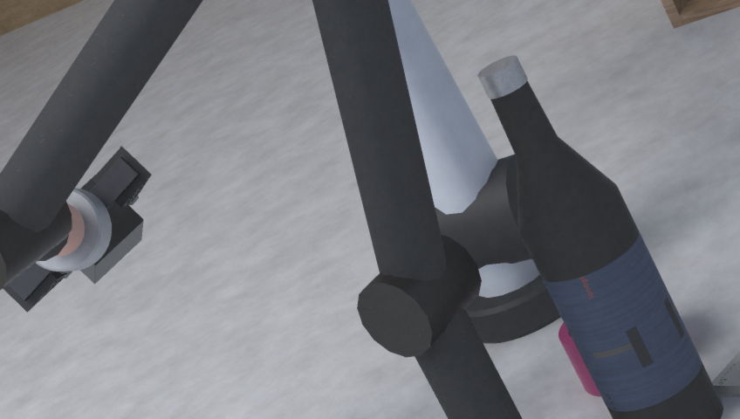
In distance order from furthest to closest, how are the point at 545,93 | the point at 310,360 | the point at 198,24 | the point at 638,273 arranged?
the point at 198,24, the point at 545,93, the point at 310,360, the point at 638,273

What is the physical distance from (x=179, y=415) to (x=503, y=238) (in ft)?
1.459

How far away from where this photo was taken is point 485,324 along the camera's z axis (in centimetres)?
161.5

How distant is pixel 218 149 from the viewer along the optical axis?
2819mm

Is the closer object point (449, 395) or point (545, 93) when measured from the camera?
point (449, 395)

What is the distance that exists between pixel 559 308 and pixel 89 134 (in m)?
0.353

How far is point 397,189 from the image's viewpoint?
120.6 centimetres

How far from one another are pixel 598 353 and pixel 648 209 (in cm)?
48.1

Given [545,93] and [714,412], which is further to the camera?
[545,93]

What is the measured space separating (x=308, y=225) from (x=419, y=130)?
676mm

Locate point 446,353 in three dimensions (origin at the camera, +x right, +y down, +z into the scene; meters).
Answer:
(0.053, 0.100, 1.262)

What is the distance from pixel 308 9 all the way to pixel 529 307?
6.561ft

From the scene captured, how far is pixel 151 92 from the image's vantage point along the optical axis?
3.518 meters

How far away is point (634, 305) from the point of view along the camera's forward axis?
49.86 inches

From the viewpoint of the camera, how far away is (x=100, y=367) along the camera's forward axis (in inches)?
83.22

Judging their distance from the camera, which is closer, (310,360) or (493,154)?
(493,154)

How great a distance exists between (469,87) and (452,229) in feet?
2.845

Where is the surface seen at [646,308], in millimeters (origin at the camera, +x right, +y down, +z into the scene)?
(192, 69, 1270)

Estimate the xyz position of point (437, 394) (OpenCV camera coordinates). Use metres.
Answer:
(0.048, 0.130, 1.286)

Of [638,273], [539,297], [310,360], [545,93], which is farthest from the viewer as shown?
[545,93]

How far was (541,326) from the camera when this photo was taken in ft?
5.260

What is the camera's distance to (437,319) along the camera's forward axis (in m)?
1.240

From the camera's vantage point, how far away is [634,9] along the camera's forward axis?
240.6 cm
